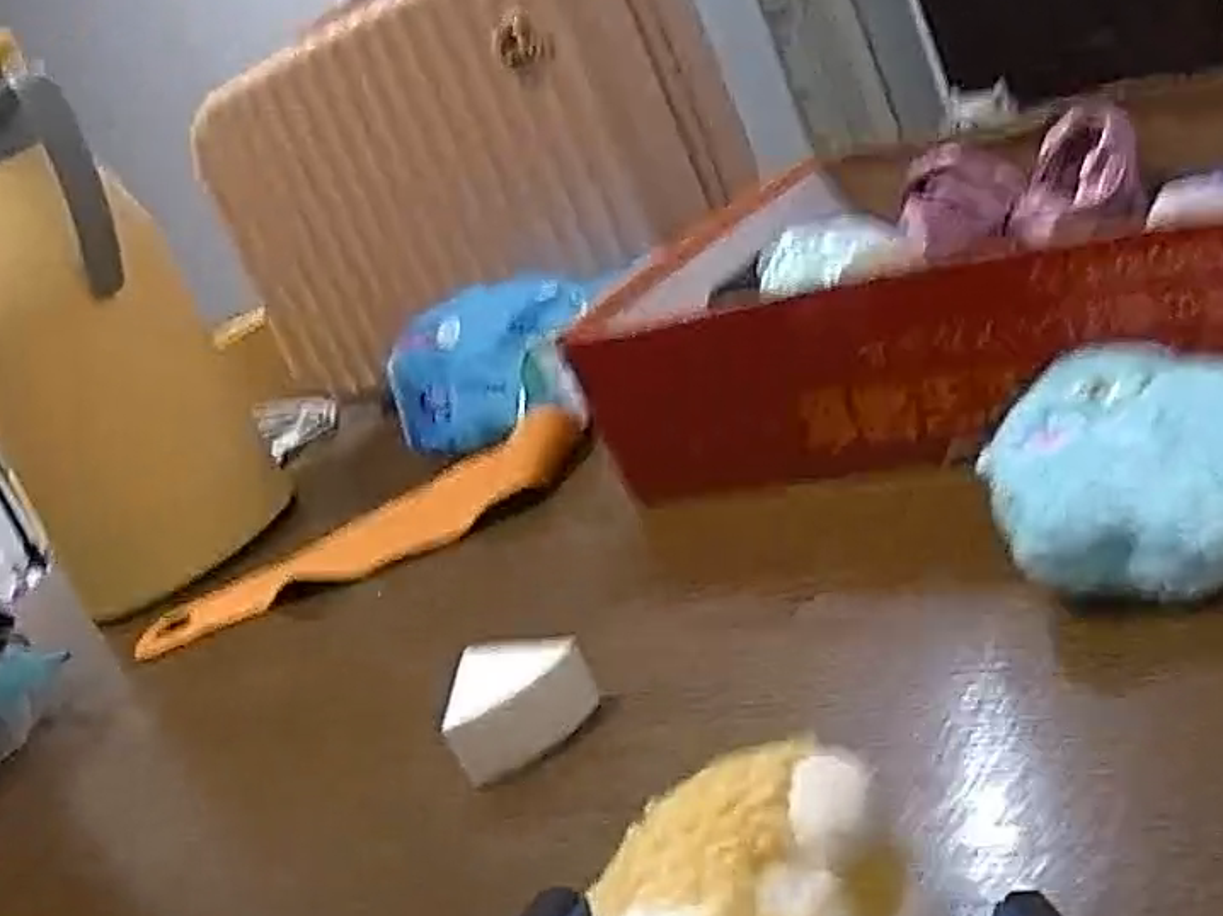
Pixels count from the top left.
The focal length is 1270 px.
Advising a photographer using on-camera flash on two matching objects: which risks being underexposed, the orange strip at (380,542) or the blue plush at (1155,474)? the orange strip
Which direction, left or right, must x grow across the image so that the blue plush at (1155,474) gets a larger x than the white wedge sponge at (523,704)? right
To look directly at the blue plush at (1155,474), should a person sharing the camera's viewpoint turn right or left? right
From the camera's view, which side of the yellow thermos jug at (80,344) faces away from the blue packet at (482,353), right or left, so a sideways reach there won't hit the blue packet at (482,353)? left
Would sliding the white wedge sponge at (523,704) a little rightward in the image bring it nearer to the yellow thermos jug at (80,344)? no
